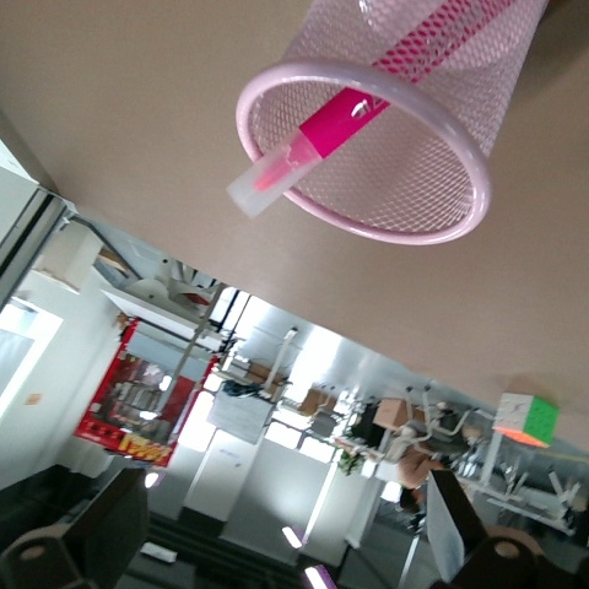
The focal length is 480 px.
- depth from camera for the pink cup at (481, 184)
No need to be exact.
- Estimated at 12 centimetres.
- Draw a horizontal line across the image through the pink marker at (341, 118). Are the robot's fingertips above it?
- No.
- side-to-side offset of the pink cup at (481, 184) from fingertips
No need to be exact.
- 5 centimetres right, roughly.
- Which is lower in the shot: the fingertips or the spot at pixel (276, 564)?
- The spot at pixel (276, 564) is lower in the shot.
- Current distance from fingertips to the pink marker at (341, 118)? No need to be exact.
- About 12 centimetres from the pink marker at (341, 118).
